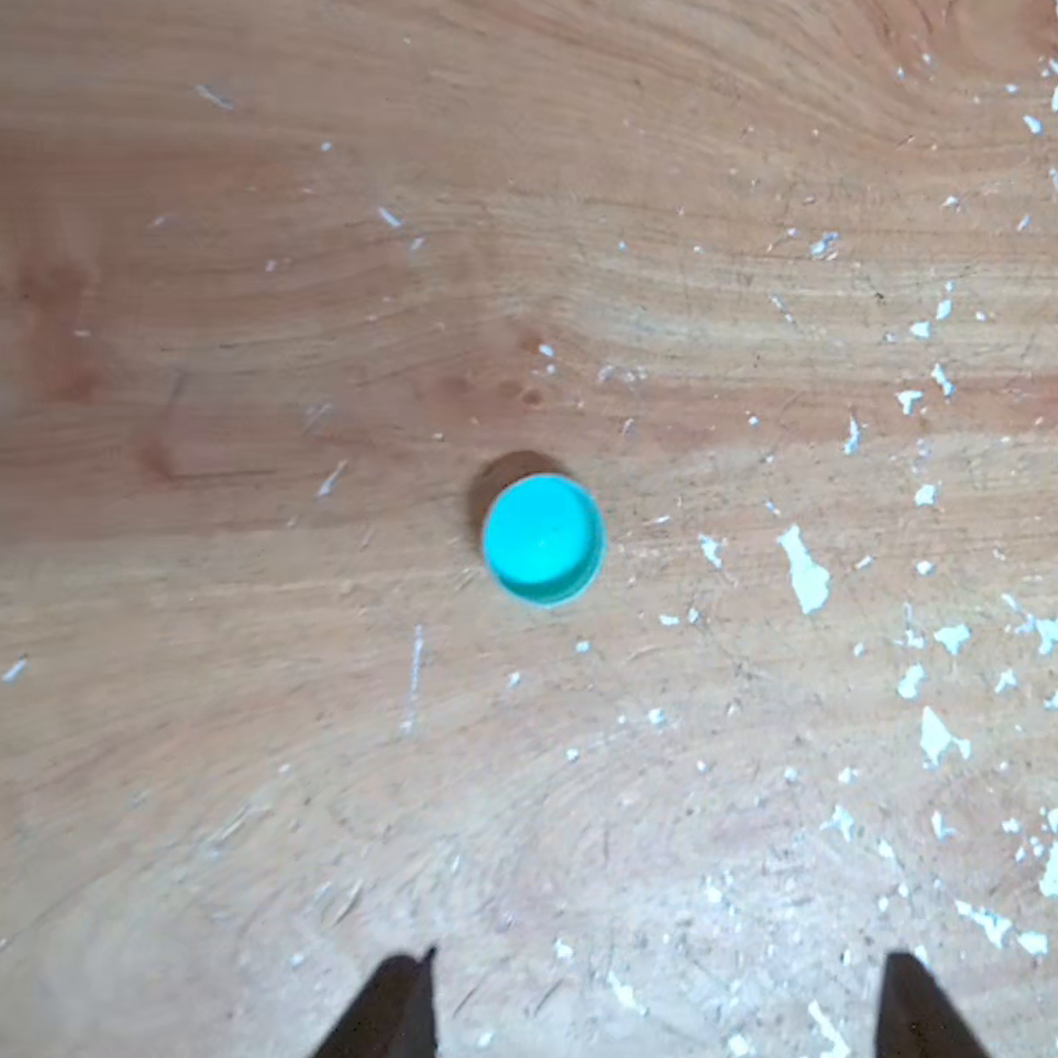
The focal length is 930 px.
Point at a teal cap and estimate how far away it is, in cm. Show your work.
Location: (542, 528)
Opposite edges: (515, 482), (572, 596)
Apparent size = √((572 − 515)² + (596 − 482)²) = 127 px
Real size ≈ 2.6 cm
Distance from the camera = focal length × real size / apparent size = 930 × 2.6 / 127 = 19.0 cm
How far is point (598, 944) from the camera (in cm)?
20.9
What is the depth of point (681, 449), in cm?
21.5
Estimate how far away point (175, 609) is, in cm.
18.5
